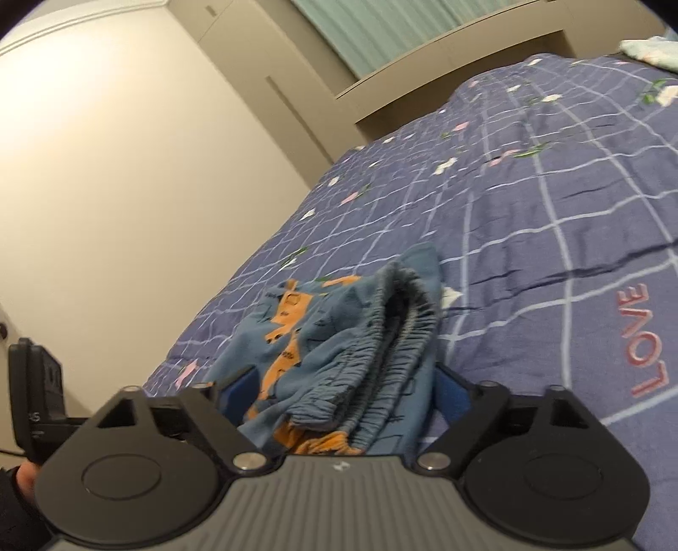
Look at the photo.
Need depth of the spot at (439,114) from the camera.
36.8 in

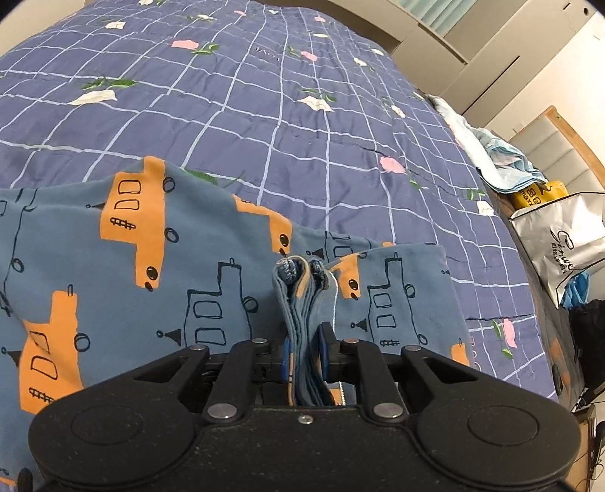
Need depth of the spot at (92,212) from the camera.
5.3 in

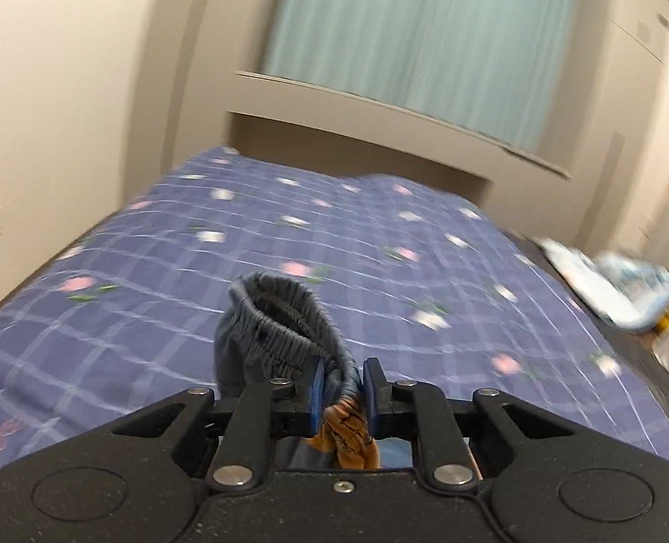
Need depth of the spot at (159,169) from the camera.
69.5 in

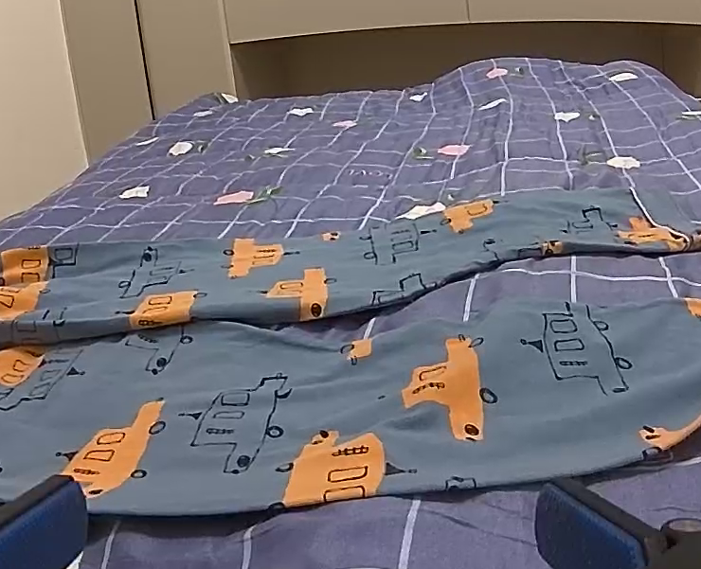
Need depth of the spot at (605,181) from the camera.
26.6 in

